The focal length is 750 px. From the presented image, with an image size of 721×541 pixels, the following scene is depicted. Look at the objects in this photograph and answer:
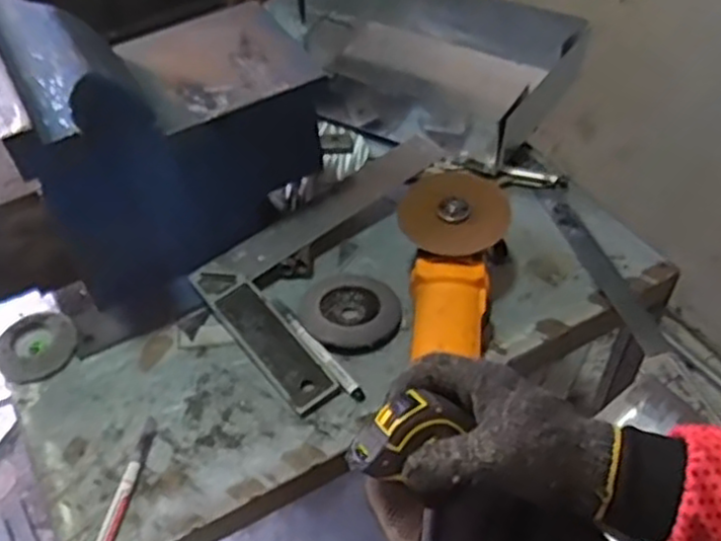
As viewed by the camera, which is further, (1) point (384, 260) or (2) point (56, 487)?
(1) point (384, 260)

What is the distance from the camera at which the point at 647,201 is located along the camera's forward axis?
1.442 m

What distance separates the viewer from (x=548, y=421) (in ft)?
1.558

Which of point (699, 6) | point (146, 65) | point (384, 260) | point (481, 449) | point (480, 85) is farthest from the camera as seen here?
point (699, 6)

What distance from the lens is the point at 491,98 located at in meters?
1.037

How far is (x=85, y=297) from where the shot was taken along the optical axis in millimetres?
730

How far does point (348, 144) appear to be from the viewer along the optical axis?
87.5cm

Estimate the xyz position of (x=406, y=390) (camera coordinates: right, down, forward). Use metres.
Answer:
(0.031, 0.081, 0.507)

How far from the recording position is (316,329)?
0.689 metres

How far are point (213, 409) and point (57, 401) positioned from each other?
143 millimetres

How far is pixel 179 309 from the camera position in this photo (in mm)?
734

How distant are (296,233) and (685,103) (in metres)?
0.793

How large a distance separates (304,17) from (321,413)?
62.3cm

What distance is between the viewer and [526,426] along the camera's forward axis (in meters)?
0.469

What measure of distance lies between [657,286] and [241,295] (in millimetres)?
398

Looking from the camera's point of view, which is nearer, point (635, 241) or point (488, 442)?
point (488, 442)

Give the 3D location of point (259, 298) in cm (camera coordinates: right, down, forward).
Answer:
(-9.4, 2.6, 70.4)

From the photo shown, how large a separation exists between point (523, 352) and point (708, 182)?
75.3cm

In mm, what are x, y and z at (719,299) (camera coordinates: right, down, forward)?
(596, 49, 1262)

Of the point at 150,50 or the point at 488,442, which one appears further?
the point at 150,50

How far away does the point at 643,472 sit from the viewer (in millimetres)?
458

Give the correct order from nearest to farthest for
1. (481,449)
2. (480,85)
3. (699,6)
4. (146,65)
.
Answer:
(481,449) → (146,65) → (480,85) → (699,6)

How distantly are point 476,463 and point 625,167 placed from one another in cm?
110.1
